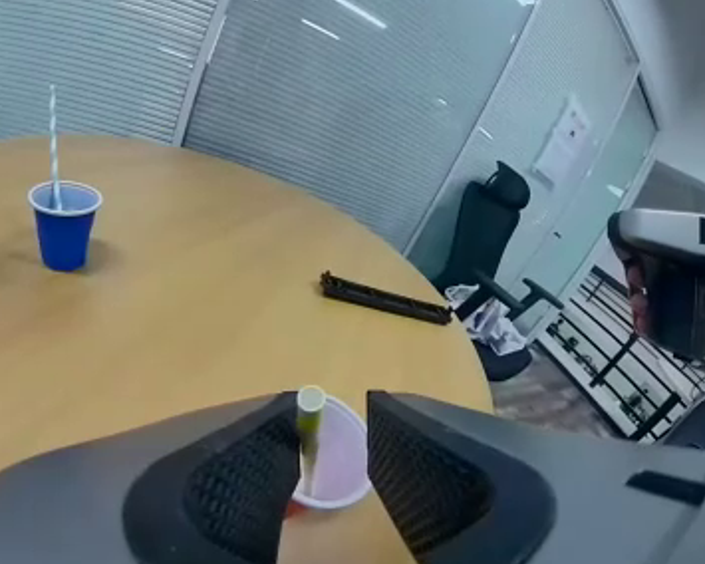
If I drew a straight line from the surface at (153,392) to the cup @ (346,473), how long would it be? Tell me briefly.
~16.1 cm
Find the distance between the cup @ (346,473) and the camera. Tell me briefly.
17.3 cm, roughly.
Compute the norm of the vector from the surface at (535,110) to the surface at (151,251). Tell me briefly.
roughly 166.4 cm
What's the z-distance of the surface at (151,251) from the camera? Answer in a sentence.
Its depth is about 34.0 cm.
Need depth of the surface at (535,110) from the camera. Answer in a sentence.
Its depth is about 121.5 cm.
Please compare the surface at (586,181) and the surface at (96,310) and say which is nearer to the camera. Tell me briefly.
The surface at (96,310).
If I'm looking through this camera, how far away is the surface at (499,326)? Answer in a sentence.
I'd say 118.8 cm.
